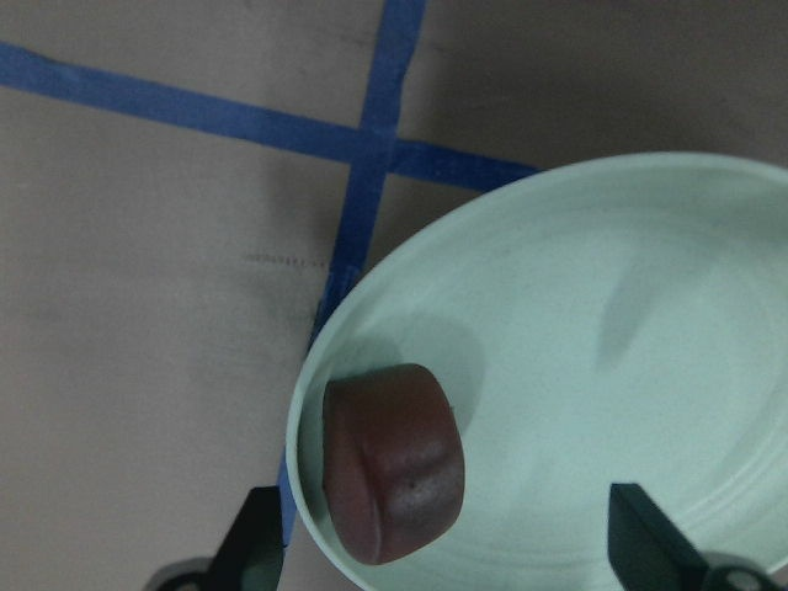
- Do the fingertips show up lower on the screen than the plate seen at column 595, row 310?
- Yes.
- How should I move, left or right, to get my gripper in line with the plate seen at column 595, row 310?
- Right.
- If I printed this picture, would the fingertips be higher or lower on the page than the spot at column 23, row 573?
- Higher.
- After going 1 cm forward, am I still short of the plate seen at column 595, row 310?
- Yes.
